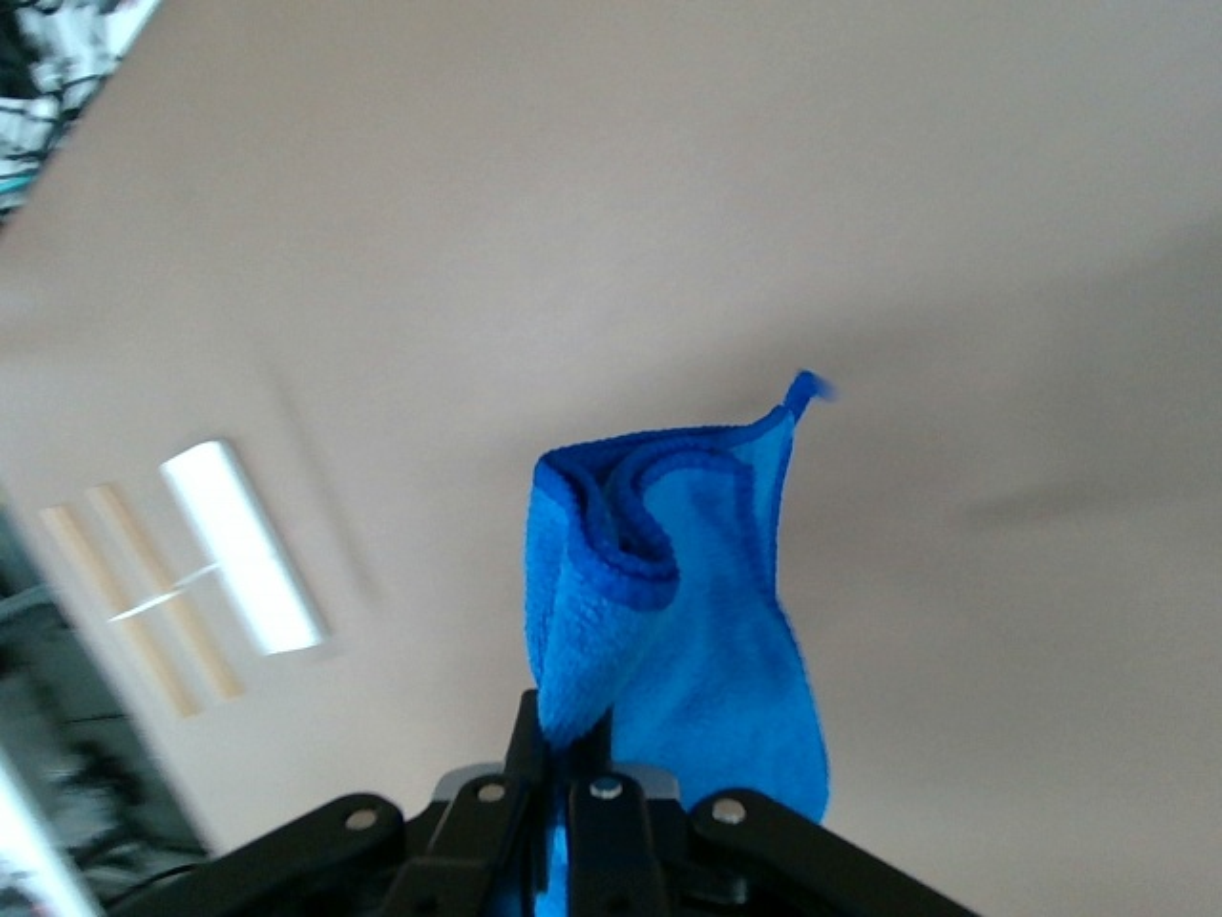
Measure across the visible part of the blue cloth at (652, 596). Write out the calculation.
Physical span ≈ 5.5 cm
Edges: (525, 597), (775, 596)
Span in pixels = √((775 - 525)² + (597 - 596)²) = 250 px
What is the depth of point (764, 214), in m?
0.407
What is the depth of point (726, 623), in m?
0.162
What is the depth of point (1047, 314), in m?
0.357
